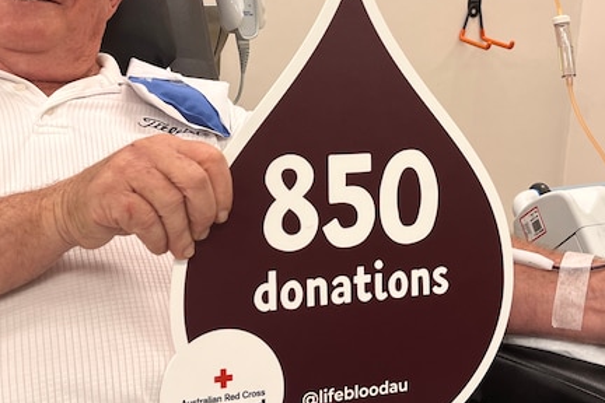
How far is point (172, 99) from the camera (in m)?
1.41
